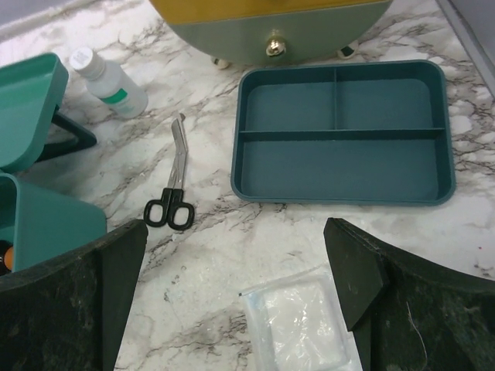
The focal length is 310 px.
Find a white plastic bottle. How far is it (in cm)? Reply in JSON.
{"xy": [107, 81], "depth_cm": 33.5}
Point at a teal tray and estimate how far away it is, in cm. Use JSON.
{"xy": [343, 133], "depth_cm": 32.3}
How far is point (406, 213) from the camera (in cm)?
30.7
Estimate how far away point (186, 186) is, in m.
0.362
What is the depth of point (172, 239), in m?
0.348
